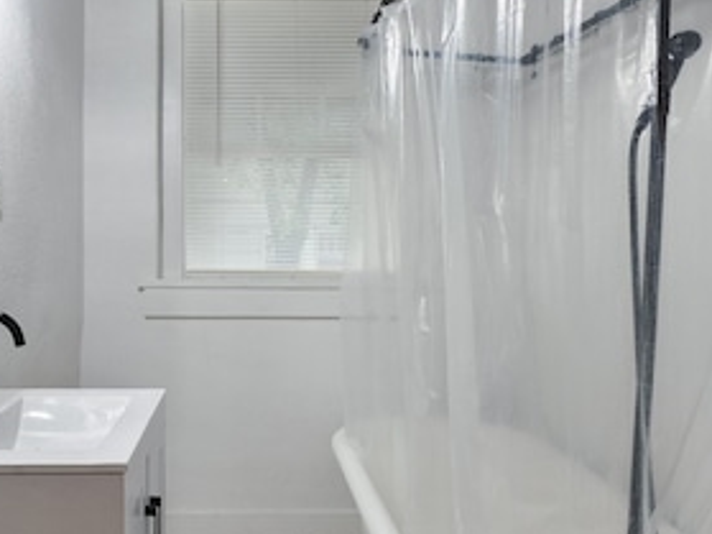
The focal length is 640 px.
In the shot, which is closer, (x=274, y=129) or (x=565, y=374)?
(x=565, y=374)

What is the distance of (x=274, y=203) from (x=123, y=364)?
2.88 feet

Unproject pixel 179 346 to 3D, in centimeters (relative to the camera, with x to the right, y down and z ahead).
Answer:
(-72, 31, 248)

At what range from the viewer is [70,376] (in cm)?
219

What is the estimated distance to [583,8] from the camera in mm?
1120

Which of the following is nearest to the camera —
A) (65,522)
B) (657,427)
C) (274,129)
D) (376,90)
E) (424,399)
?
(65,522)

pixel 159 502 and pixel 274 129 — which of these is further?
pixel 274 129

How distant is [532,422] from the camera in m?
1.21

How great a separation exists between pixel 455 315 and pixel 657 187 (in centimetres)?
39

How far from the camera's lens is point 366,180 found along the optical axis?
179 cm

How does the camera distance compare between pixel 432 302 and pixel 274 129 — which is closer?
pixel 432 302

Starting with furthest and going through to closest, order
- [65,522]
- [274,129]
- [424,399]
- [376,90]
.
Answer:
[274,129] → [376,90] → [424,399] → [65,522]

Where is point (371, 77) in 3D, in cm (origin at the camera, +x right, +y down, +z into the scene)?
(3, -52, 177)

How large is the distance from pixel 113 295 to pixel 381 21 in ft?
4.86

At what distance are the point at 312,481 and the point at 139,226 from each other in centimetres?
123

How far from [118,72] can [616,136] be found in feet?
6.27

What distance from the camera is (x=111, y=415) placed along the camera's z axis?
4.45ft

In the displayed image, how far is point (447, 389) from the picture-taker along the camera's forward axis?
131 cm

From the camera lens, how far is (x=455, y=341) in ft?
4.07

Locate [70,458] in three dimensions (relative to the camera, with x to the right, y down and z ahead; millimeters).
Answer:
(-474, 314, 1000)

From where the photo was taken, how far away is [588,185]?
3.83 feet

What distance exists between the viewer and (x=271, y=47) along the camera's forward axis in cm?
252

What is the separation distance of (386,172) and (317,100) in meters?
1.05
